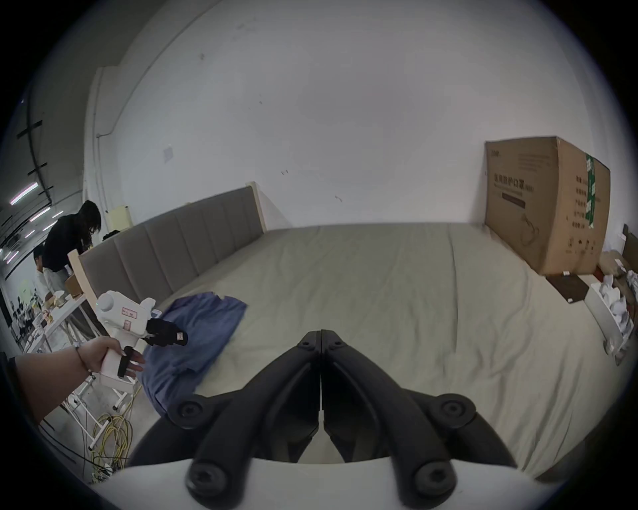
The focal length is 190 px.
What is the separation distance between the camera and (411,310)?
38.2cm

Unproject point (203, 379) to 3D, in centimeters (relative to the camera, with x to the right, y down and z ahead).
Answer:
(-23.8, 25.6, 28.6)

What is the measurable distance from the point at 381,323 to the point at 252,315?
321 millimetres

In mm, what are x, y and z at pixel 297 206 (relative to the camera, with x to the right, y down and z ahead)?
(-138, -322, 1208)

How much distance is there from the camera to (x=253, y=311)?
0.474m

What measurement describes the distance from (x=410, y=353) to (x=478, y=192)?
1.055m

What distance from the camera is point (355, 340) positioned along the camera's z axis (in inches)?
13.57

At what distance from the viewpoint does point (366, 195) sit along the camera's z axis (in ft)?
3.406

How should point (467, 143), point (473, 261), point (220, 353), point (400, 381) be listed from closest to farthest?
point (400, 381), point (220, 353), point (473, 261), point (467, 143)

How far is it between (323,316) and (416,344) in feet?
0.703

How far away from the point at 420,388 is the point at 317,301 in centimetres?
31.4

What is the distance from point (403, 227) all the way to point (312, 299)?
24.49 inches

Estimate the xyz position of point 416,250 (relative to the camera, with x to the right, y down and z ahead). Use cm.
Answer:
(35.1, -1.6, 62.6)

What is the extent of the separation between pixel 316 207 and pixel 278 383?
3.820 ft

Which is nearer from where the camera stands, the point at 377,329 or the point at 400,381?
the point at 400,381

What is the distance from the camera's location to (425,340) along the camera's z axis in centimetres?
30.6

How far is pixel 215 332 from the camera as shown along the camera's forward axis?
41.0 centimetres

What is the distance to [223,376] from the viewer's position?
296 mm

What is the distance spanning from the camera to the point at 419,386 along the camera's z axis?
0.230m

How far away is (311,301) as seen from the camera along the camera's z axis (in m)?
0.478

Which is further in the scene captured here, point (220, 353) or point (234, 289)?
point (234, 289)

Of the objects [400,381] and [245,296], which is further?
[245,296]

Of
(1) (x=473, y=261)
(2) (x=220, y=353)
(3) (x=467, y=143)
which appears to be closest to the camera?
(2) (x=220, y=353)
